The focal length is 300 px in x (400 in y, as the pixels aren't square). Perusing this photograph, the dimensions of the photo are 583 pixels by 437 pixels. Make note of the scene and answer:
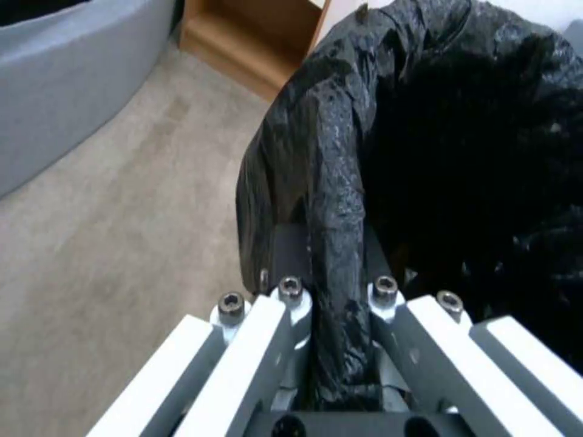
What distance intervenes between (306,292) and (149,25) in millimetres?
790

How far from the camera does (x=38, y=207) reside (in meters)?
0.488

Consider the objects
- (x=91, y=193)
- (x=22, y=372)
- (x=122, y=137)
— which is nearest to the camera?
(x=22, y=372)

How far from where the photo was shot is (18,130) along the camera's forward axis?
0.449 metres

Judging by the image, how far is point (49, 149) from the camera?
20.42 inches

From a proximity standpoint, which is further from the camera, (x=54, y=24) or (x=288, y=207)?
(x=54, y=24)

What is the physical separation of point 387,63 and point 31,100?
1.810 feet

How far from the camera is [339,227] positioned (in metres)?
0.094

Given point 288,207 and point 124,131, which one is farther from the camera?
point 124,131

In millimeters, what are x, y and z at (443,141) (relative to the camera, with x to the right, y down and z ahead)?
(92, -35, 180)

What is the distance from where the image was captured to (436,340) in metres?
0.070

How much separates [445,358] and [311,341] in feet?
0.129

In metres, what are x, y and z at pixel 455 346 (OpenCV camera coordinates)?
(0.038, 0.022, 0.068)

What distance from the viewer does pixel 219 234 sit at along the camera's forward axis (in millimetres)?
624

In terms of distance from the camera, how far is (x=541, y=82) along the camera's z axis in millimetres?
149

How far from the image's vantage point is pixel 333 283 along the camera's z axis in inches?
3.53

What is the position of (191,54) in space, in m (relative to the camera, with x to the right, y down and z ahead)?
(-0.323, -0.396, 0.948)

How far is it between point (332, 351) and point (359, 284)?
0.017 m

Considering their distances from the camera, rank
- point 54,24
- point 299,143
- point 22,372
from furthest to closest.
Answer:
point 54,24, point 22,372, point 299,143

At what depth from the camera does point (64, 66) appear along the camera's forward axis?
480 mm

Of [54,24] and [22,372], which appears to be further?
[54,24]

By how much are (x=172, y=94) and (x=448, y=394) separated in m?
0.863

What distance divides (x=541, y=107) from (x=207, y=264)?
20.60 inches
